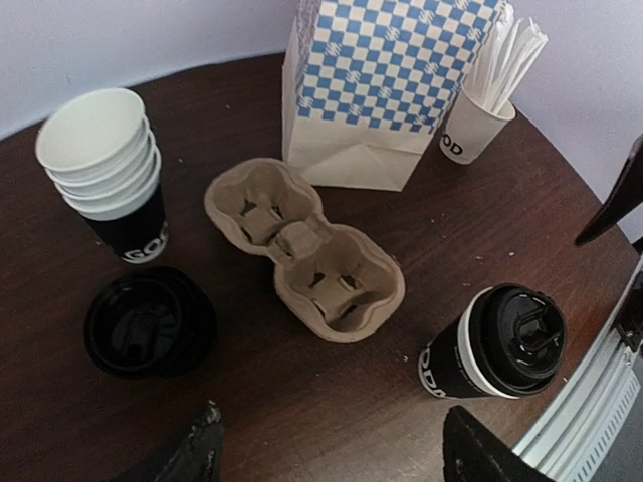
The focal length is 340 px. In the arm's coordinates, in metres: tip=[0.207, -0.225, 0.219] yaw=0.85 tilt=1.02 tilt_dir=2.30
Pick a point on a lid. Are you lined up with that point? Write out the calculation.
Lid: at (523, 326)
Going straight down, the gripper lands at: (289, 439)
Offset right in the image ≈ 0.154 m
Offset up in the image ≈ 0.065 m
Image right, in the arm's axes = (cos(yaw), sin(yaw)) = (cos(0.85), sin(0.85)) = (0.660, 0.751)
Image up, in the arm's axes = (-sin(yaw), cos(yaw)) = (-0.751, 0.660)
Move = offset right * image right + offset up * image up = 0.154 * (0.660, 0.751) + 0.065 * (-0.751, 0.660) = (0.053, 0.159) m
Target = tip + move = (0.207, -0.225) + (0.053, 0.159) = (0.260, -0.066) m
Length of the move = sqrt(0.053^2 + 0.159^2) = 0.168 m
Lined up (within 0.02 m)? 0.168 >= 0.02, so no
